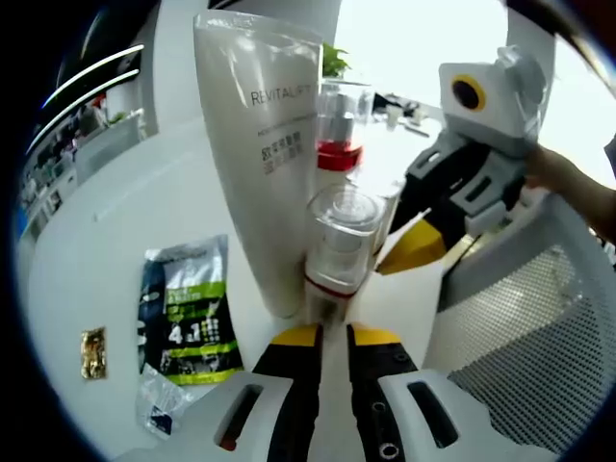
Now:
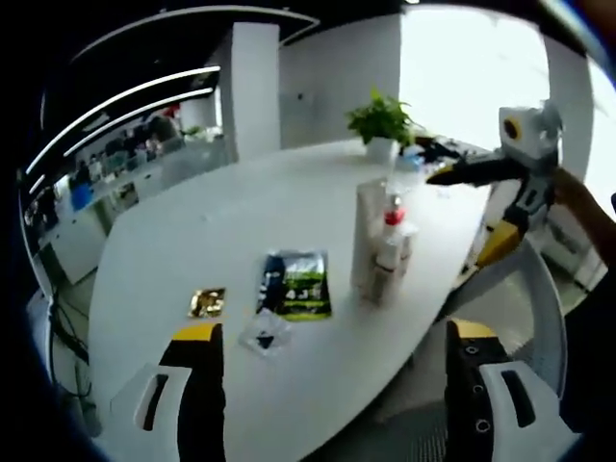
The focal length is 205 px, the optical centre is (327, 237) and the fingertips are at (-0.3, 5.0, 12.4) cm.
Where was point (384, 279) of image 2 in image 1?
[336, 310]
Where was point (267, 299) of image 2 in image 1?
[148, 346]
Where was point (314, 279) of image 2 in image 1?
[207, 298]
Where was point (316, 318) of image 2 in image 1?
[221, 377]
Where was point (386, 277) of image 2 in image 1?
[338, 307]
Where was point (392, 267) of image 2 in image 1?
[345, 288]
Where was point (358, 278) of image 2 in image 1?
[276, 303]
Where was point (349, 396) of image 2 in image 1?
out of view
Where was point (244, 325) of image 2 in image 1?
[136, 393]
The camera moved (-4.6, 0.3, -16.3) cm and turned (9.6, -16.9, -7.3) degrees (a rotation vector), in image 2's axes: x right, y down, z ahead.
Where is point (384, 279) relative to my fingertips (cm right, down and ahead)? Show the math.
Match in image 1: (336, 310)
Lens distortion: small
Without the rotation = (336, 310) rotated by (-9.6, 16.9, 7.3) degrees = (389, 362)
Shift in y = 362 - 279 = 83 px
Pixels from centre = 362 - 237 = 125 px
Depth = (focal length * move down - pixels from centre * move ahead) / shift = (205 * 0.3 - 125 * (-16.3)) / 83 = (61.5 - (-2037.5)) / 83 = 2099 / 83 = 25.3 cm
Right of the camera ≈ 7.3 cm
Down from the camera ≈ 5.5 cm
From the fingertips = (right, down, depth) - fingertips = (7.3, 5.5, 25.3) - (-0.3, 5.0, 12.4) = (7.6, 0.5, 12.9) cm
Would closing now pinch that exact spot? no
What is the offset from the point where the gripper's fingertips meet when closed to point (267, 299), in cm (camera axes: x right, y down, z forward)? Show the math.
Match in image 1: (148, 346)
Lens distortion: too large to triangulate
Estimated depth ≈ 30.4 cm
Right of the camera ≈ -9.6 cm
Down from the camera ≈ 10.0 cm
From the fingertips = (right, down, depth) - fingertips = (-9.6, 10.0, 30.4) - (-0.3, 5.0, 12.4) = (-9.3, 5.0, 18.0) cm
Would closing now pinch that exact spot? no
